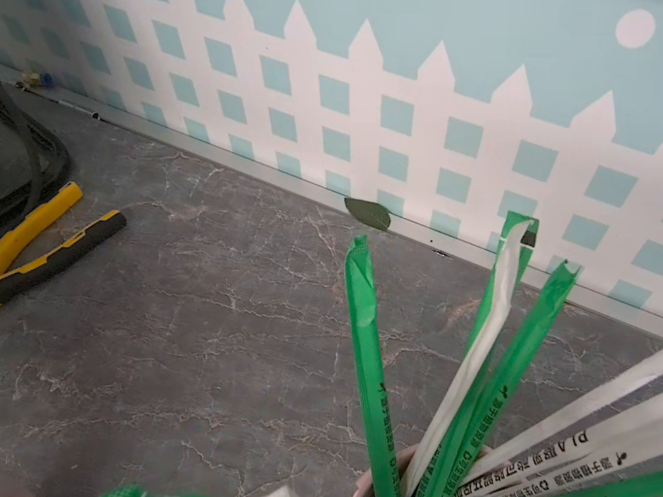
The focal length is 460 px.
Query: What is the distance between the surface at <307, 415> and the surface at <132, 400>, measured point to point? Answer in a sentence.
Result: As the crow flies, the surface at <307, 415> to the surface at <132, 400> is 5.1 inches.
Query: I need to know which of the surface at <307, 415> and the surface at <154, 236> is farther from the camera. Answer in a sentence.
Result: Of the surface at <307, 415> and the surface at <154, 236>, the more distant from the viewpoint is the surface at <154, 236>.
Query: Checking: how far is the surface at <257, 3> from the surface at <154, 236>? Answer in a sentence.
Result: Measured in 3D, the distance from the surface at <257, 3> to the surface at <154, 236> is 8.3 inches.
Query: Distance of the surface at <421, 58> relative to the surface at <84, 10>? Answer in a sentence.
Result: The vector from the surface at <84, 10> to the surface at <421, 58> has a length of 14.4 inches.
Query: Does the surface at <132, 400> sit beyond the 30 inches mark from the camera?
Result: no
